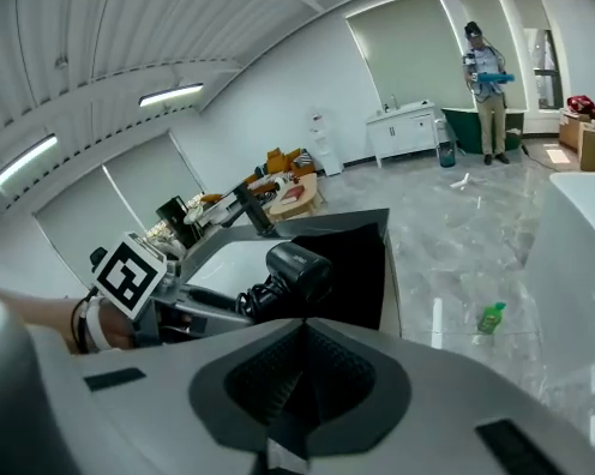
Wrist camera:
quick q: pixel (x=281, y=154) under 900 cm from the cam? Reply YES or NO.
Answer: YES
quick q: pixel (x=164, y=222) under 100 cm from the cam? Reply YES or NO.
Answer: NO
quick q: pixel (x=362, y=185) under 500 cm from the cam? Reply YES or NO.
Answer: YES
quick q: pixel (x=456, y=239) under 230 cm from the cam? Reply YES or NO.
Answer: YES
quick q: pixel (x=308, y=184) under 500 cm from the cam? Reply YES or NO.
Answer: YES
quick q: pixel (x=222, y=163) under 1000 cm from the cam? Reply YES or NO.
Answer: YES
